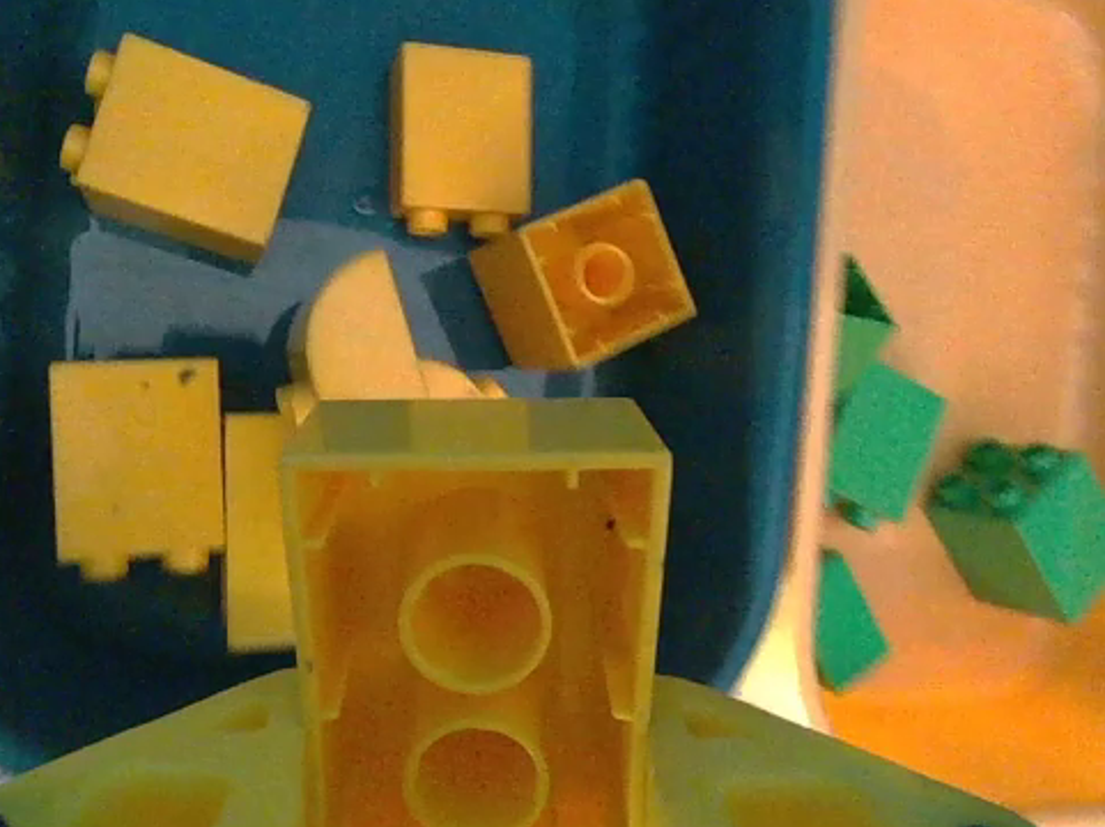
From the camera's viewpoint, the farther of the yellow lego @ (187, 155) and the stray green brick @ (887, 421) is the stray green brick.
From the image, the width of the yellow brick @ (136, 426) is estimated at 3.1 cm.
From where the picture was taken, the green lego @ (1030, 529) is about 24.1 cm away.
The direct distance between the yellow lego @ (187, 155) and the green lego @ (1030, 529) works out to 23.4 cm.
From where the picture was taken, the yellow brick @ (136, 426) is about 17.5 cm away.
